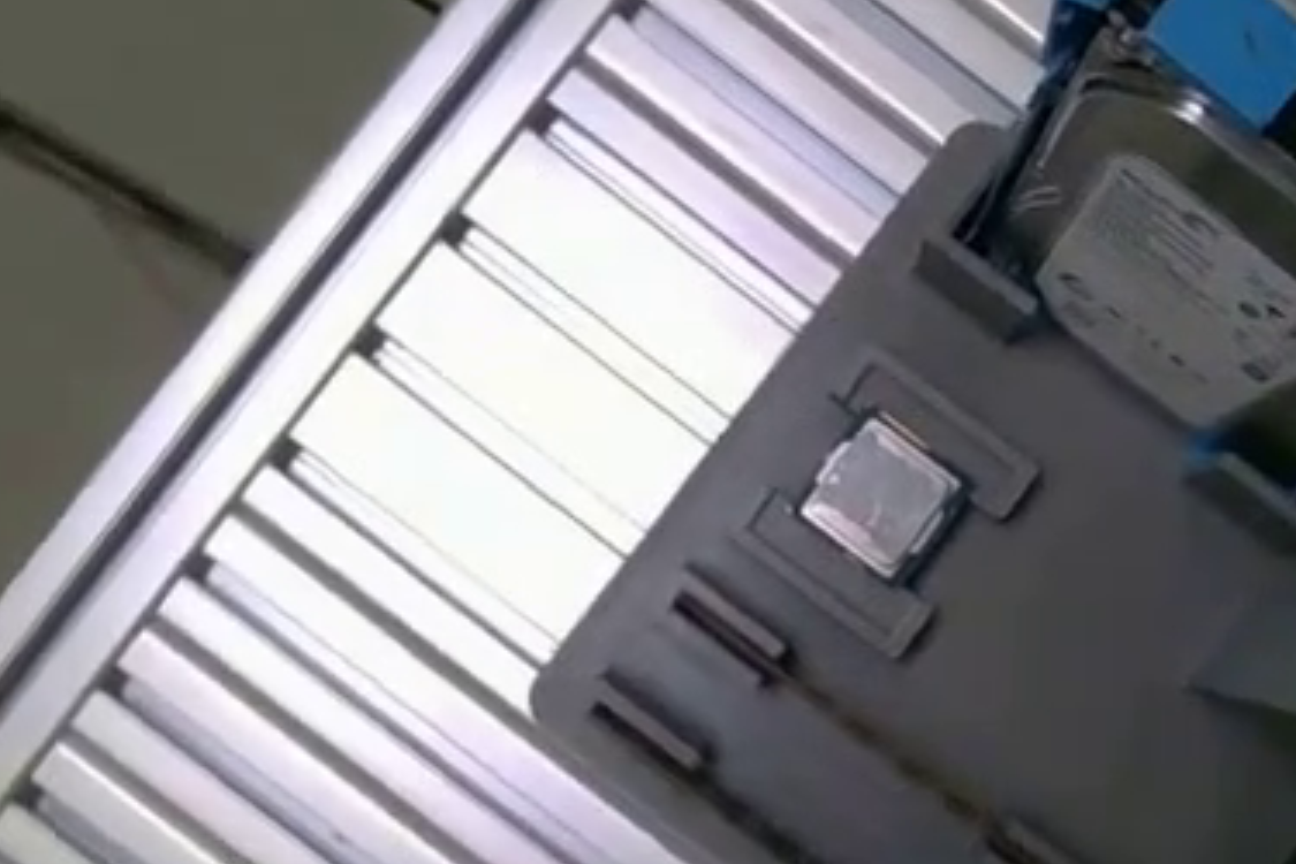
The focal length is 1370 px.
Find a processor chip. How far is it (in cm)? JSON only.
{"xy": [879, 495], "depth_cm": 36.2}
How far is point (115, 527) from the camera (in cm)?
37.4
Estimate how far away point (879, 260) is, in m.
0.373
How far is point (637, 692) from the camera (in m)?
0.369
